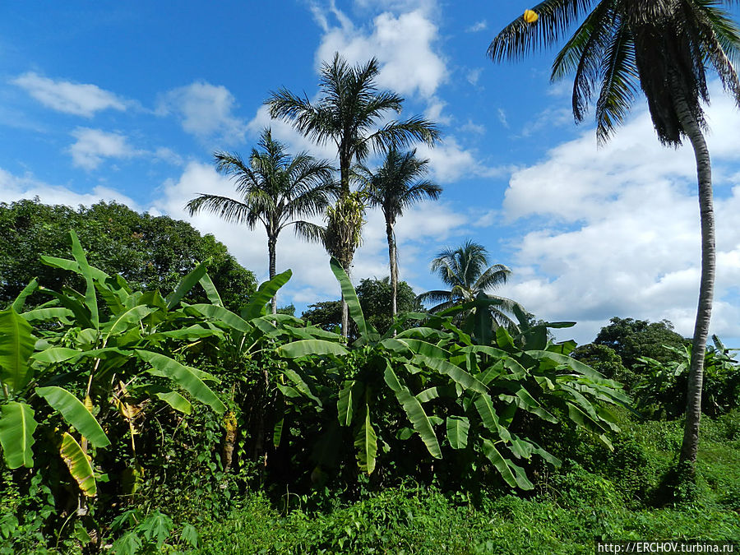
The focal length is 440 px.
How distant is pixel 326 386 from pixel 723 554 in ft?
13.8

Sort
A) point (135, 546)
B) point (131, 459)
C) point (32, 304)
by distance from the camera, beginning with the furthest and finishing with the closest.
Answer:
point (32, 304)
point (131, 459)
point (135, 546)

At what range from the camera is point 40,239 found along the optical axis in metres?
13.9

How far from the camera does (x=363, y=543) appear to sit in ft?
12.4

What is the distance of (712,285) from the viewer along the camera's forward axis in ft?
22.1

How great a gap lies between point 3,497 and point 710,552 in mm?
5565

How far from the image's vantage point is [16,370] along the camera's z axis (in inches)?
142

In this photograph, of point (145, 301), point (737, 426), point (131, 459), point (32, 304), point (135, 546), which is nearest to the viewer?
point (135, 546)

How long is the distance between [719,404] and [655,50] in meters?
9.05

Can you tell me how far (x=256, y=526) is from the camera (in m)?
4.16

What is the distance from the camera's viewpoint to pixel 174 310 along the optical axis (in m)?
5.54

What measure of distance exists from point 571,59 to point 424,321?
21.4 feet

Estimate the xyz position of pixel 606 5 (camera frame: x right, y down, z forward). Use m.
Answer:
(4.33, -4.99, 8.04)

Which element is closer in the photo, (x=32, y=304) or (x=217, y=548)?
(x=217, y=548)

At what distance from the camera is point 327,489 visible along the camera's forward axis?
4.87 m

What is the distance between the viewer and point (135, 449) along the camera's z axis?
14.4ft

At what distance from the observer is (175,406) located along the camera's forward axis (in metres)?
3.91

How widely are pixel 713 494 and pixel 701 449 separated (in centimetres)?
296

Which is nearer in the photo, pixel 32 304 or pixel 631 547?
pixel 631 547

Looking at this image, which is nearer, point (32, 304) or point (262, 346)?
point (262, 346)

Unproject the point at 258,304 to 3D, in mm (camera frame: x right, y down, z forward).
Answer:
(-1300, 317, 5117)

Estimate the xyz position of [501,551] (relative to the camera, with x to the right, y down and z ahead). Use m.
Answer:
(1.12, 2.35, 3.76)

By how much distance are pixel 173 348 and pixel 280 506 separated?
7.12 feet
